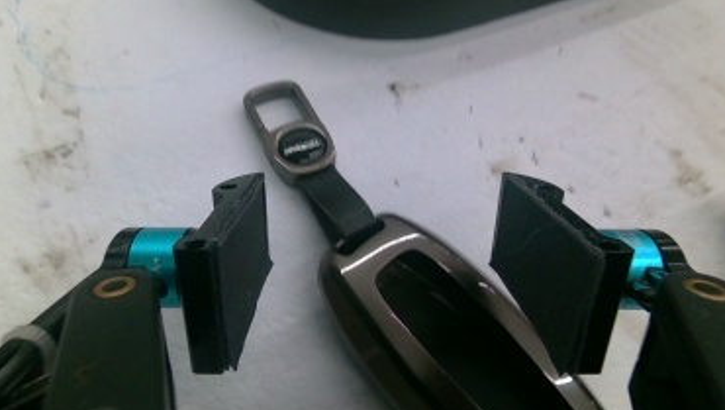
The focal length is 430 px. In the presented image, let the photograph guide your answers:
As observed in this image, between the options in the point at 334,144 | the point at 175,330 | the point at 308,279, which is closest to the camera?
the point at 175,330

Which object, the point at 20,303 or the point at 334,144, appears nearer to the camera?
the point at 20,303

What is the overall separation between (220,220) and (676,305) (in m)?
0.074

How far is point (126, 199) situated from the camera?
0.127 m

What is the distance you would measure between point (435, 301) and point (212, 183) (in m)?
0.077

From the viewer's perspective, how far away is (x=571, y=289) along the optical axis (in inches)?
3.04

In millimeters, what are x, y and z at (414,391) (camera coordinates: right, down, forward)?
(12, 43, 99)

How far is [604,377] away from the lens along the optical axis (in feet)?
0.399

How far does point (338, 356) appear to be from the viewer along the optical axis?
0.373ft

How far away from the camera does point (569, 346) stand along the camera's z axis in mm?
77

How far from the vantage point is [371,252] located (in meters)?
0.113

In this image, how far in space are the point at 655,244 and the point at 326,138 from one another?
0.094 meters

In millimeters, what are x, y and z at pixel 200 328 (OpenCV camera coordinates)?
(-28, 21, 72)

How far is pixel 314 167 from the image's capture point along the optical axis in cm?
13.2

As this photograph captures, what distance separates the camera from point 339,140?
150 mm

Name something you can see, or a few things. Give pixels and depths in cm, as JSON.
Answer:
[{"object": "key fob", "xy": [439, 326], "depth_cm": 11.0}]

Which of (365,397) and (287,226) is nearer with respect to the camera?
(365,397)

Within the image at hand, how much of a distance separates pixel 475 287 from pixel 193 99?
115mm
